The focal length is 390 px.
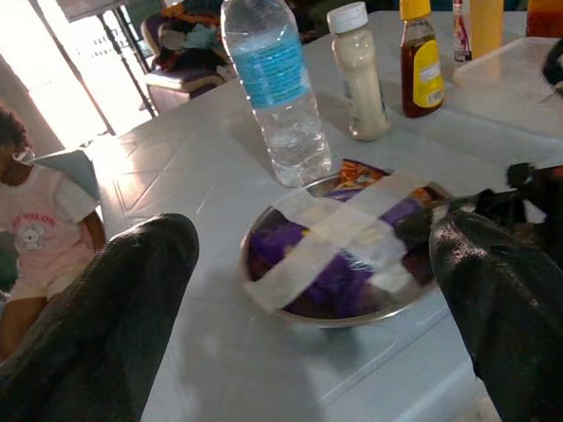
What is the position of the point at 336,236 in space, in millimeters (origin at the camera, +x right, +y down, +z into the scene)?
(39, 18, 270)

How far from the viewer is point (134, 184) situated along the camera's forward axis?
559 millimetres

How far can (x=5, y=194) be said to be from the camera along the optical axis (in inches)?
40.75

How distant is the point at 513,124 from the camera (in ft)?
1.266

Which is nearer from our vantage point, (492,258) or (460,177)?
(492,258)

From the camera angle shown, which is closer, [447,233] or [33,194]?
[447,233]

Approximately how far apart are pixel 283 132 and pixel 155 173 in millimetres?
268

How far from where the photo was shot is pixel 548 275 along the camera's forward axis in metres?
0.064

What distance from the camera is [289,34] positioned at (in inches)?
12.96

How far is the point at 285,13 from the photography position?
324 millimetres

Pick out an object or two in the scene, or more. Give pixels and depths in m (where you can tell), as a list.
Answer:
- water bottle (274, 82)
- white bottle (359, 71): 0.396 m
- child (28, 234): 1.042 m
- brown sauce bottle (419, 53): 0.418 m
- metal bowl (294, 304): 0.240 m

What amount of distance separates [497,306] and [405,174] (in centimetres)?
24.0

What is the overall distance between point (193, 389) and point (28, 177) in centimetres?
102.8

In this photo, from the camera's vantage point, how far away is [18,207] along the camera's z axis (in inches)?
40.65

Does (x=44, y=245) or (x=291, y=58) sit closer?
(x=291, y=58)

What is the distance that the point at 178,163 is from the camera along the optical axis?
1.854 ft

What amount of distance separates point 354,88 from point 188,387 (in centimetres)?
32.3

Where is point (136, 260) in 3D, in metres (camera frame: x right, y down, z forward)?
(-0.027, 0.009, 0.072)
